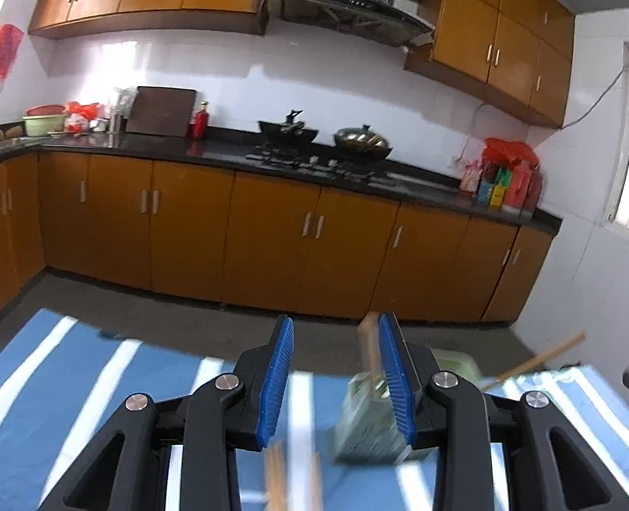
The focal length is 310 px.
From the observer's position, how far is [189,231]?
1310 mm

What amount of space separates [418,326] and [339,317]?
506 mm

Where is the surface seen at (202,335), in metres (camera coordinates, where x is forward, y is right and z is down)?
(1.324, -0.516, 0.365)

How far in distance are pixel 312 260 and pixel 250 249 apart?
29.0cm

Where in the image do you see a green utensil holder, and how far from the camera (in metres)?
(367, 425), 0.263 metres

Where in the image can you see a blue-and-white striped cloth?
(62, 394)

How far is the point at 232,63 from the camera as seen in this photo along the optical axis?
1.495 metres

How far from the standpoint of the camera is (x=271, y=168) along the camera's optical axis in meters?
1.238

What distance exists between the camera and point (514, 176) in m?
1.603

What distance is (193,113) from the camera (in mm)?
1573

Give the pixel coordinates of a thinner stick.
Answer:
[538,360]

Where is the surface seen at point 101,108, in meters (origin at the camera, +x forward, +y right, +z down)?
(1.413, -1.337, -0.877)

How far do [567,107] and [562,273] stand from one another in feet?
3.702

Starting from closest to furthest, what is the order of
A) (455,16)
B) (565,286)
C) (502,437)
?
1. (502,437)
2. (455,16)
3. (565,286)

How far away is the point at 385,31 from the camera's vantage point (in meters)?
1.332

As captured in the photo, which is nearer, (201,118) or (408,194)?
(408,194)

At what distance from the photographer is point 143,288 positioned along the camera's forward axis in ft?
4.628

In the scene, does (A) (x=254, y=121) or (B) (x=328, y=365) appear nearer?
(B) (x=328, y=365)

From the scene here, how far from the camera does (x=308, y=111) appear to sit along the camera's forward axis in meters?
1.660

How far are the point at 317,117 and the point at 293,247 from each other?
0.822 metres
